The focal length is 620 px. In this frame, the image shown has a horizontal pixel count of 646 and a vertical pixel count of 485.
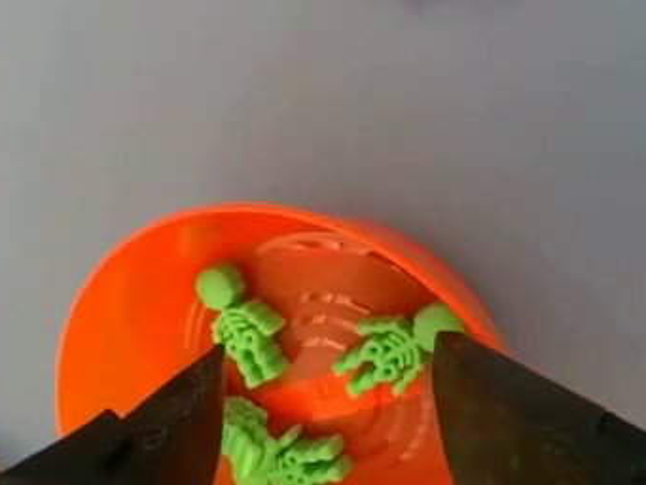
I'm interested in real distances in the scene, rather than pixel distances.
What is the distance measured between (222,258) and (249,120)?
1.50 inches

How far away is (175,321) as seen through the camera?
0.173 metres

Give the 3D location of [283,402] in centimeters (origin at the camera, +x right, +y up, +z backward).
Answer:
(-1.2, -4.6, -17.5)

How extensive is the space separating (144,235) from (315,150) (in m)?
0.052

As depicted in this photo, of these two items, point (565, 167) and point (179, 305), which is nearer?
point (565, 167)

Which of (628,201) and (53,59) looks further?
(53,59)

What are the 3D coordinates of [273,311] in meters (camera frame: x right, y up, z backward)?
(-0.014, -0.019, -0.170)

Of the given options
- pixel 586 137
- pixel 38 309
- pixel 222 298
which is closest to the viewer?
pixel 586 137

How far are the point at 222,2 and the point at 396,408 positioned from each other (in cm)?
11.7

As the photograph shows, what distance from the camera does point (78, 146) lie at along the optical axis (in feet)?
0.610

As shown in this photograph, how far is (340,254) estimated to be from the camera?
16.1 centimetres

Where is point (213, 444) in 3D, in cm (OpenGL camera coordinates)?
(-1.7, -3.0, -9.0)

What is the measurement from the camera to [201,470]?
0.275 feet

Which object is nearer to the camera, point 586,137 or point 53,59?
point 586,137

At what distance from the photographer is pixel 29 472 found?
5.8cm

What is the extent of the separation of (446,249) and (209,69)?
79 millimetres

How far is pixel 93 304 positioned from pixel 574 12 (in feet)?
0.413

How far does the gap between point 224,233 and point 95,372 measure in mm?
50

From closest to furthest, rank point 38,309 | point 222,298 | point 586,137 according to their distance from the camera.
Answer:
point 586,137 < point 222,298 < point 38,309

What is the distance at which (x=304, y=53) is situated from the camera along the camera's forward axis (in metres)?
0.156

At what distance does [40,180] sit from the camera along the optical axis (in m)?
0.194

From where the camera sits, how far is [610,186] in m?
0.141

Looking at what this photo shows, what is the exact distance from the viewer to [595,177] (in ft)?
0.465
